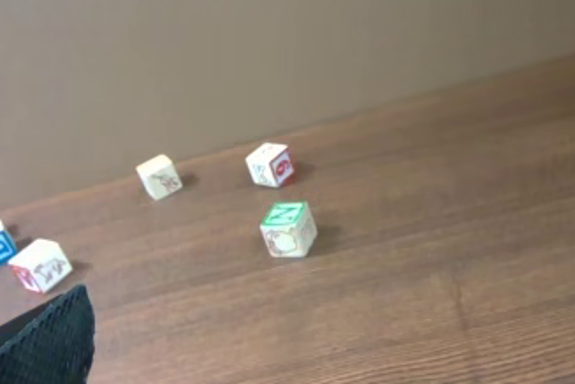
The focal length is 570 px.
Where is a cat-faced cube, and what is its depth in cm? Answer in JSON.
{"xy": [41, 265], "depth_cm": 46.0}
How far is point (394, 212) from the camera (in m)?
0.449
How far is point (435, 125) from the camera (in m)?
0.562
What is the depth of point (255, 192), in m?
0.527
